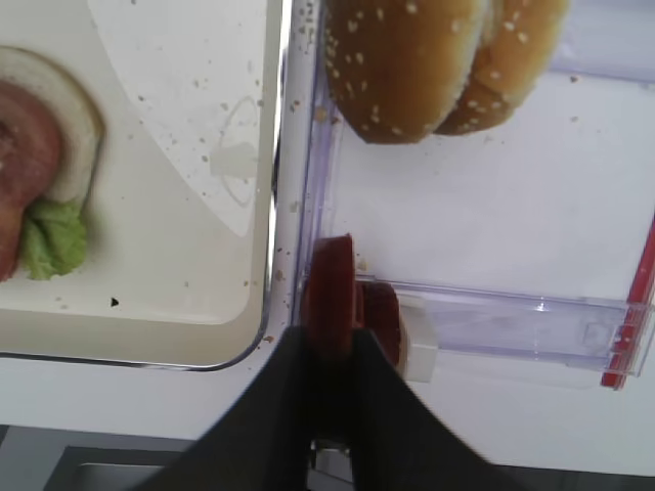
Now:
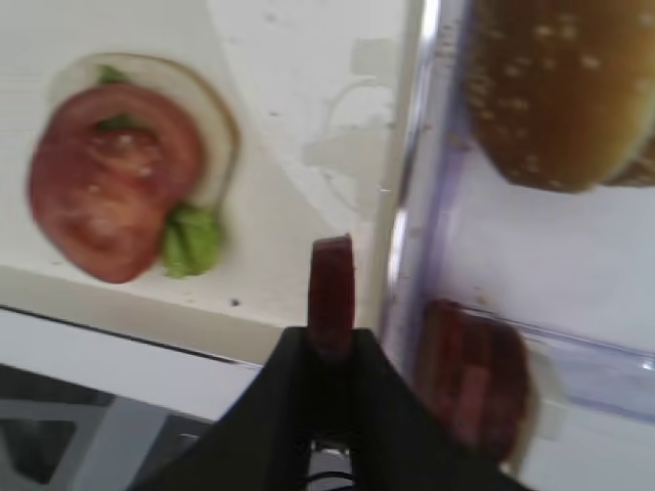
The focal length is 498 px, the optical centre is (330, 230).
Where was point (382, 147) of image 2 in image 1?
[251, 125]
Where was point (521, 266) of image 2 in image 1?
[394, 229]
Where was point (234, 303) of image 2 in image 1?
[114, 302]
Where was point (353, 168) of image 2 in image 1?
[225, 148]
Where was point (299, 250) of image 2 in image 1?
[179, 237]
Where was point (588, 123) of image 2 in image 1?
[416, 66]
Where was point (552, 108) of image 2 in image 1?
[385, 57]
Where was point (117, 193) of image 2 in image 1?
out of view
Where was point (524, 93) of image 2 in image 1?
[361, 46]
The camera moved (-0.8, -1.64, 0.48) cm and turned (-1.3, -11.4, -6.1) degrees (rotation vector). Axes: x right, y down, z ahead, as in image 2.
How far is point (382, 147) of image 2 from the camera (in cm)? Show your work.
Same point in image 1: (251, 125)
Lens distortion: small
With the camera's turn undone = (251, 125) rotated by (1.3, 11.4, 6.1) degrees = (363, 112)
Shift in y = 112 − 147 = -35 px
Pixels from centre = 112 − 230 = -118 px
Depth = (focal length × move down − pixels from centre × move ahead) / shift = (498 × (-1.64) − (-118) × 0.48) / (-35) = (-816.72 − (-56.64)) / (-35) = -760.08 / (-35) = 21.7 cm
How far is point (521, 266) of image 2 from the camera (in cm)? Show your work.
Same point in image 1: (394, 229)
Lens distortion: small
With the camera's turn undone = (394, 229) rotated by (1.3, 11.4, 6.1) degrees = (499, 230)
Shift in y = 230 − 266 = -36 px
Pixels from centre = 230 − 230 = 0 px
Depth = (focal length × move down − pixels from centre × move ahead) / shift = (498 × (-1.64) − 0 × 0.48) / (-36) = (-816.72 − 0) / (-36) = -816.72 / (-36) = 22.7 cm
